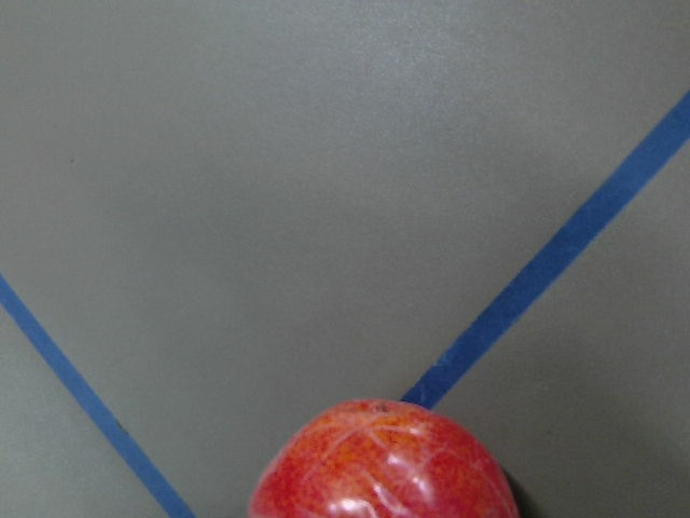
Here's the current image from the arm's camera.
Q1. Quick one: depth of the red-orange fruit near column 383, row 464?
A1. I'd say 13.0 centimeters.

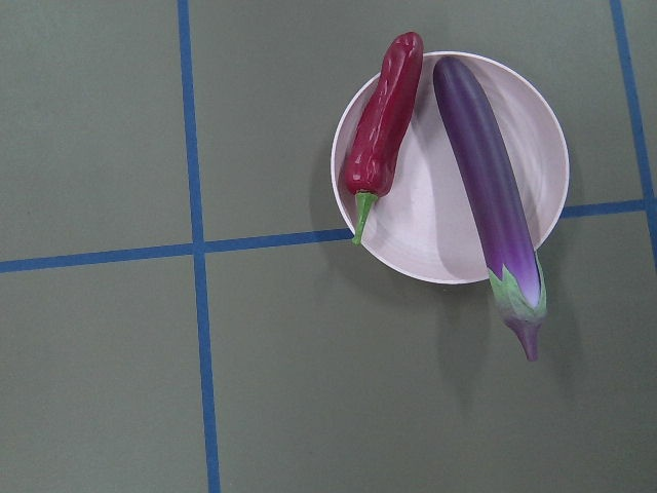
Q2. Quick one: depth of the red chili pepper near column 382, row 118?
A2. I'd say 38.6 centimeters.

